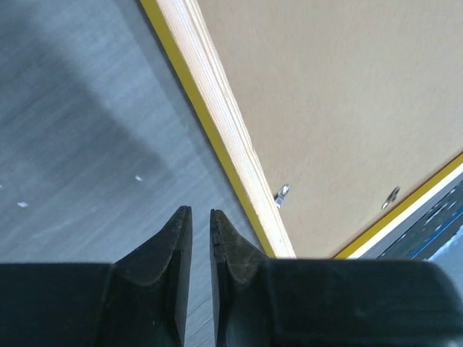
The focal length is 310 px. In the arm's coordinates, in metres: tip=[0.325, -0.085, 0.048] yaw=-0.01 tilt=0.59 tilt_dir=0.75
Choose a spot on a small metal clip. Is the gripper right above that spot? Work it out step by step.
Small metal clip: at (284, 189)
Spot straight below the gripper: (173, 181)
Gap right in the image ~ 0.078 m
Gap up in the image ~ -0.023 m
Image right, in the arm's axes = (cos(yaw), sin(yaw)) = (cos(-0.01), sin(-0.01)) = (1.000, -0.010)
Image up, in the arm's axes = (-sin(yaw), cos(yaw)) = (0.010, 1.000)
Move = gap right * image right + gap up * image up = 0.078 * (1.000, -0.010) + (-0.023) * (0.010, 1.000) = (0.078, -0.024) m
Goal = tip + move = (0.325, -0.085) + (0.078, -0.024) = (0.403, -0.109) m
Distance to move = sqrt(0.078**2 + (-0.024)**2) = 0.082 m
Lined up (within 0.02 m)? 0.082 >= 0.02, so no
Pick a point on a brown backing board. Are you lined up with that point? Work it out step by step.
Brown backing board: at (363, 84)
Spot straight below the gripper: (173, 181)
Gap right in the image ~ 0.133 m
Gap up in the image ~ 0.042 m
Image right, in the arm's axes = (cos(yaw), sin(yaw)) = (cos(-0.01), sin(-0.01)) = (1.000, -0.010)
Image up, in the arm's axes = (-sin(yaw), cos(yaw)) = (0.010, 1.000)
Move = gap right * image right + gap up * image up = 0.133 * (1.000, -0.010) + 0.042 * (0.010, 1.000) = (0.133, 0.041) m
Goal = tip + move = (0.325, -0.085) + (0.133, 0.041) = (0.458, -0.044) m
Distance to move = sqrt(0.133**2 + 0.041**2) = 0.139 m
Lined up (within 0.02 m)? 0.139 >= 0.02, so no
